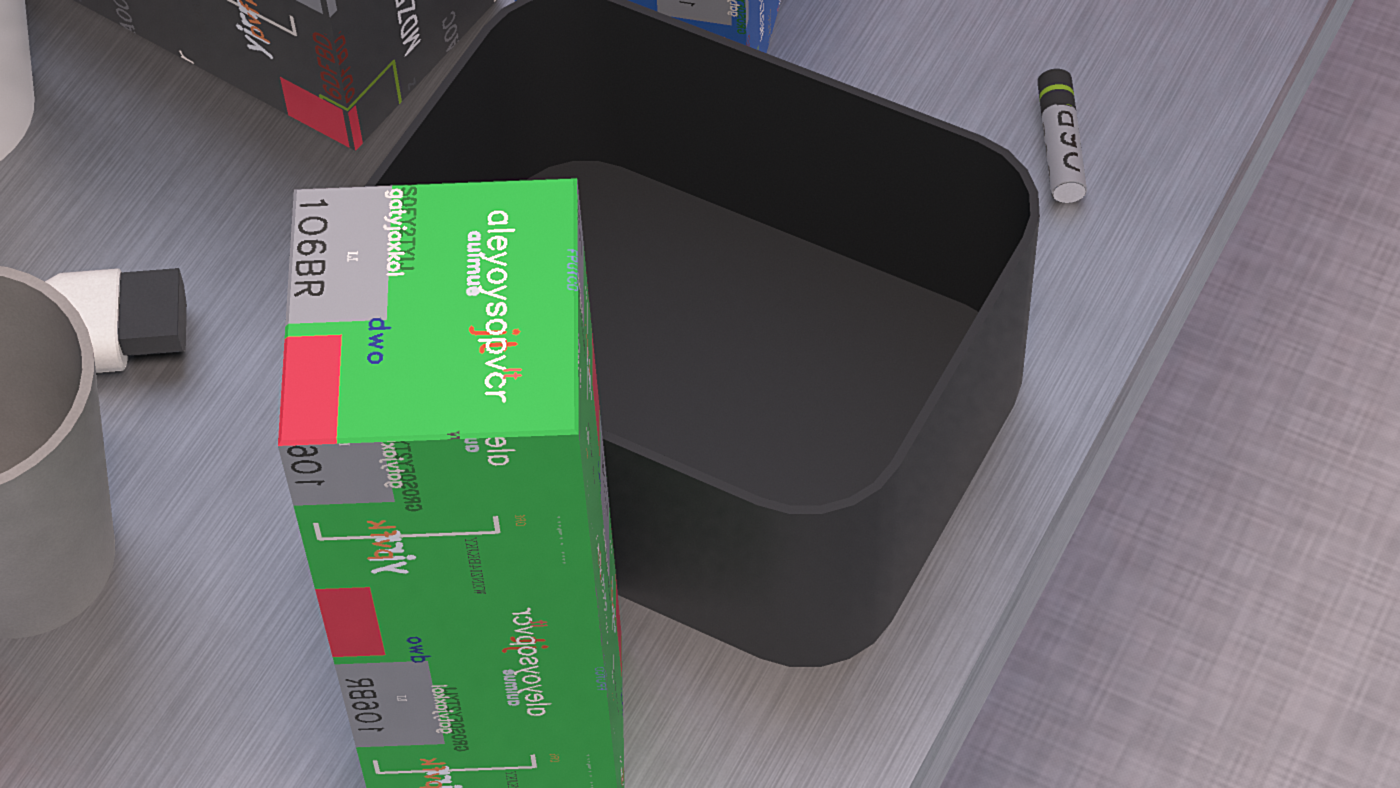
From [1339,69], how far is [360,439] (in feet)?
5.079

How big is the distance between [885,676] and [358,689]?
16.9 centimetres

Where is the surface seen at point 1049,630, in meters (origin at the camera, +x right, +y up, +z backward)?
(0.211, -0.143, -1.806)

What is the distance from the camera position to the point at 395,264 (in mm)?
630

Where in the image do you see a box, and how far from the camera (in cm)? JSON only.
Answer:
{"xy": [455, 481], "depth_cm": 61.8}

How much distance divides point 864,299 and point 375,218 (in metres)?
0.257

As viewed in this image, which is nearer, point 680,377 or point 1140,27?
point 680,377

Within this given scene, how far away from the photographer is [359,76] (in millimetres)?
886

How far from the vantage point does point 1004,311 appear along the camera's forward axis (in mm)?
787

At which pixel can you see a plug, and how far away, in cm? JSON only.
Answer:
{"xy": [128, 312], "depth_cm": 85.5}

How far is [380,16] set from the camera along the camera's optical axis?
0.880 meters

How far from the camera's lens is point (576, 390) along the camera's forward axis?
2.003 feet

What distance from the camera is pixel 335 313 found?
24.52 inches

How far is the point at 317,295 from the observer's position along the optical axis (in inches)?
24.63

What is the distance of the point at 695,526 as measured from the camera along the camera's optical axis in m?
0.764

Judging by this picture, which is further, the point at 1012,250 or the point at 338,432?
the point at 1012,250

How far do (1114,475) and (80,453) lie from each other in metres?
1.184

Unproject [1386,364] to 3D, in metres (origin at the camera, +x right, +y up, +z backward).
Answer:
(0.437, 0.019, -1.910)

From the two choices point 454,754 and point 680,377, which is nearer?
point 454,754
